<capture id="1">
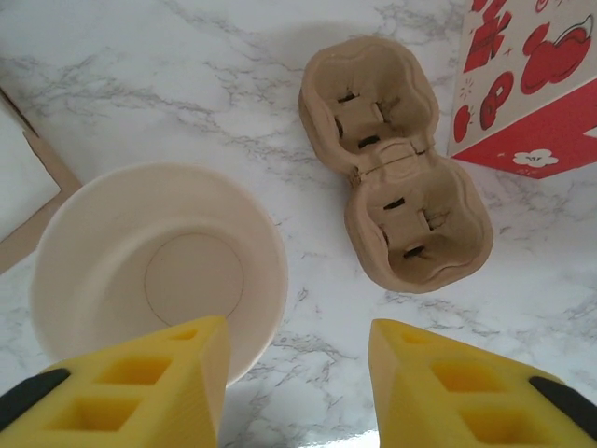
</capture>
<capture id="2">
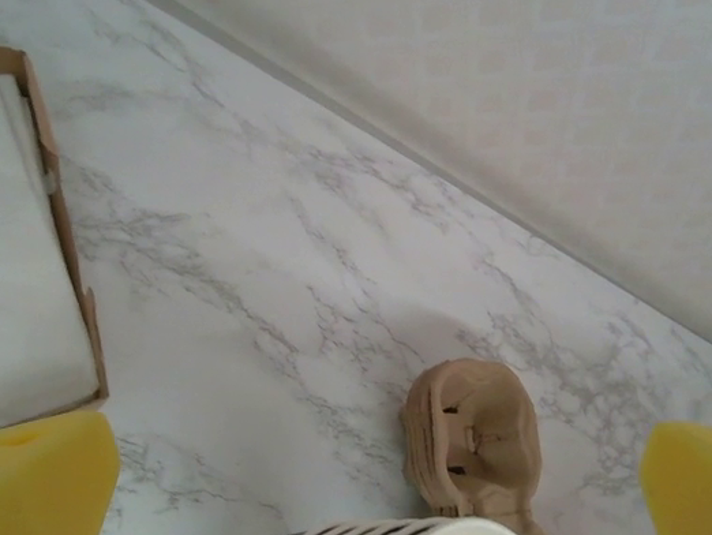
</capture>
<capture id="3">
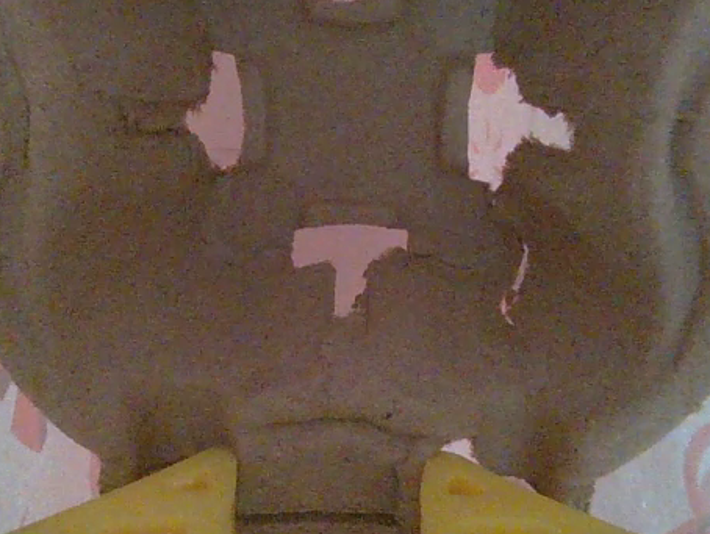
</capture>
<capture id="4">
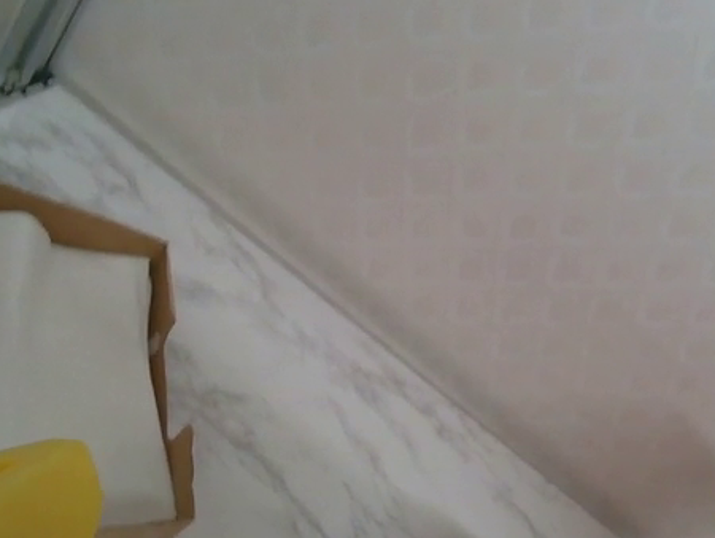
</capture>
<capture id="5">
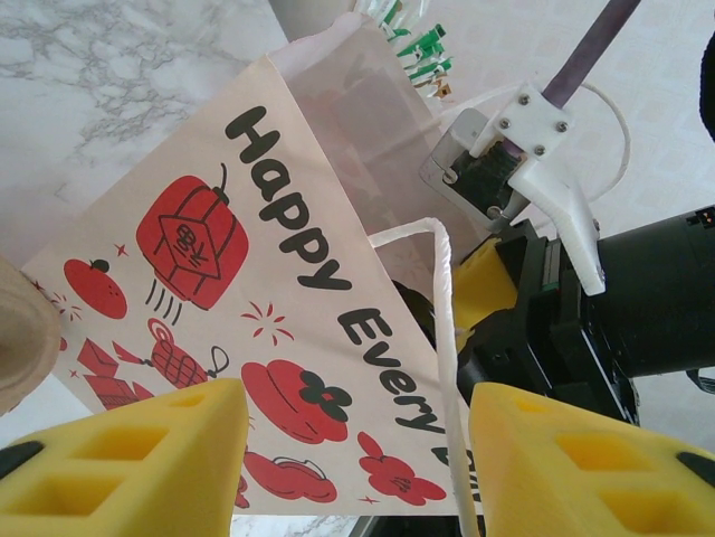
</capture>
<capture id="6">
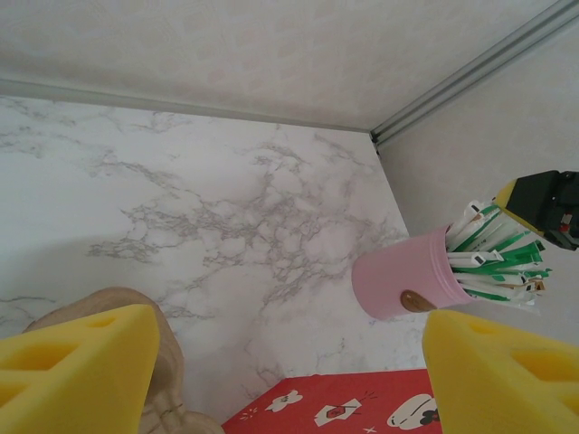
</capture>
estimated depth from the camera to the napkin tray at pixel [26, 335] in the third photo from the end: 37 cm.
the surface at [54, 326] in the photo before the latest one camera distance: 23 cm.
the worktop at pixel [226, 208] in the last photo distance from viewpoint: 45 cm.
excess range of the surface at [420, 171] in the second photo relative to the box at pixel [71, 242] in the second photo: 23 cm.
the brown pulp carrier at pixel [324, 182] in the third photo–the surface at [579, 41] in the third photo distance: 4 cm.
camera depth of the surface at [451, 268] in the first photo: 29 cm.
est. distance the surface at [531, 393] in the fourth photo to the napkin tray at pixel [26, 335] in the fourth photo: 51 cm.
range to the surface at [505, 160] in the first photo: 36 cm.
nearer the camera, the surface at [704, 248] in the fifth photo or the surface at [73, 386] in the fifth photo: The surface at [704, 248] in the fifth photo.
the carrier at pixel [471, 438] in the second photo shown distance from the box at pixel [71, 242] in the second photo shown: 32 cm.
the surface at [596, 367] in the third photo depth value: 9 cm.
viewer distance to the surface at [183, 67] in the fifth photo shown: 47 cm.
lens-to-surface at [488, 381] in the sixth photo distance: 7 cm.
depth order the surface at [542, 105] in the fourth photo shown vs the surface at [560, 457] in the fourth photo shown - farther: The surface at [560, 457] in the fourth photo shown.
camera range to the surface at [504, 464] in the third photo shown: 9 cm.
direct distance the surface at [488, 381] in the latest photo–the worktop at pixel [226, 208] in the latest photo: 40 cm.
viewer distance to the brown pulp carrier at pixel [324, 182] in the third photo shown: 10 cm.
